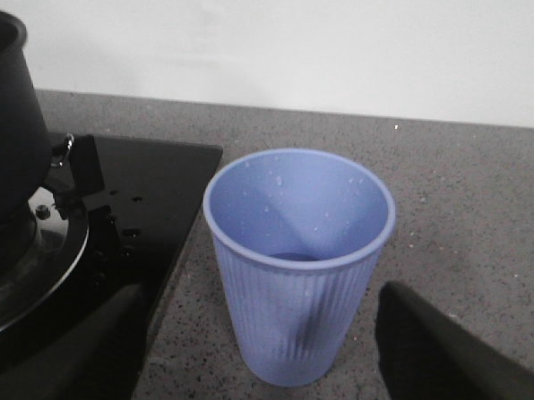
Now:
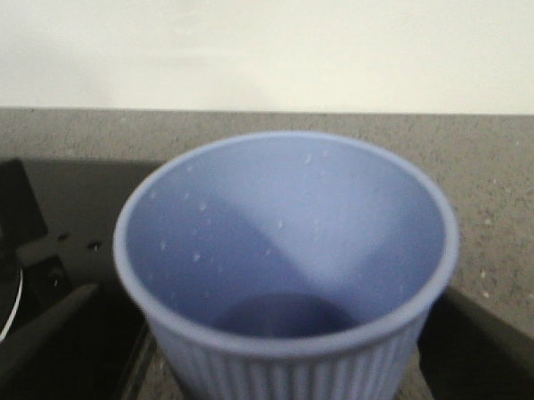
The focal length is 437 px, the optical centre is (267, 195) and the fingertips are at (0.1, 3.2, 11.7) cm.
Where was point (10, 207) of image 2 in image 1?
[82, 168]
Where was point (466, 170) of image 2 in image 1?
[415, 162]
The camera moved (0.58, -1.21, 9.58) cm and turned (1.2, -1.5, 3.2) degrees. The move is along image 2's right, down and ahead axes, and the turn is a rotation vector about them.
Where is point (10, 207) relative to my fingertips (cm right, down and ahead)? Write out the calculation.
Same point in image 1: (82, 168)
Lens distortion: small
Corrected for the turn = (82, 168) rotated by (-1.2, 1.5, -3.2) degrees = (95, 187)
Parallax in x = 95 − 10 = 85 px
Pixels from centre = 95 − 267 = -172 px
Depth = (focal length × move right − pixels from centre × move ahead) ÷ parallax = (437 × 0.58 − (-172) × 9.58) ÷ 85 = (253.46 − (-1647.76)) ÷ 85 = 1901.22 ÷ 85 = 22.4 cm
Right of the camera ≈ -13.0 cm
Down from the camera ≈ 0.6 cm
From the fingertips = (right, down, depth) − fingertips = (-13.0, 0.6, 22.4) − (0.1, 3.2, 11.7) = (-13.1, -2.6, 10.7) cm
Between the fingers? no
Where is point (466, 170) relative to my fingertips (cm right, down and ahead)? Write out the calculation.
Same point in image 1: (415, 162)
Lens distortion: small
Corrected for the turn = (415, 162) rotated by (-1.2, 1.5, -3.2) degrees = (426, 162)
Parallax in x = 426 − 466 = -40 px
Pixels from centre = 426 − 267 = 159 px
Depth = (focal length × move right − pixels from centre × move ahead) ÷ parallax = (437 × 0.58 − 159 × 9.58) ÷ (-40) = (253.46 − 1523.22) ÷ (-40) = -1269.76 ÷ (-40) = 31.7 cm
Right of the camera ≈ 14.3 cm
Down from the camera ≈ -1.8 cm
From the fingertips = (right, down, depth) − fingertips = (14.3, -1.8, 31.7) − (0.1, 3.2, 11.7) = (14.2, -5.0, 20.0) cm
Between the fingers? no
